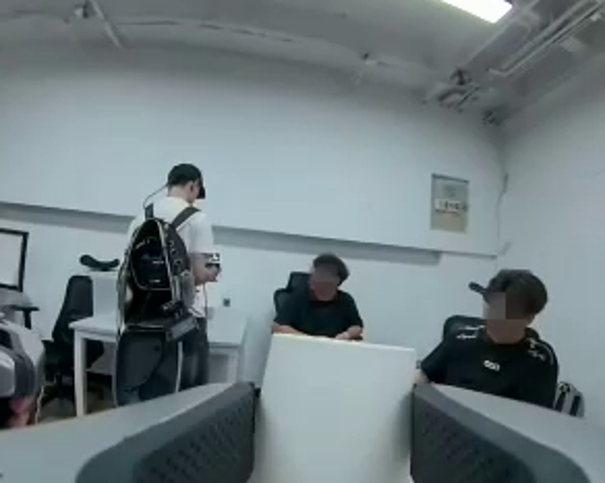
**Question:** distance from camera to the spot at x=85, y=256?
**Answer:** It's about 2.416 m away.

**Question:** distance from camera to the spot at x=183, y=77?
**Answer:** It's about 2.648 m away.

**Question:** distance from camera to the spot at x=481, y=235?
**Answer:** It's about 2.991 m away.

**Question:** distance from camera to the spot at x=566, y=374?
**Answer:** It's about 2.033 m away.

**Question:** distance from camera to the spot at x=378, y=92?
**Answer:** It's about 2.921 m away.

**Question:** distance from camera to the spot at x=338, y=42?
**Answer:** It's about 2.421 m away.

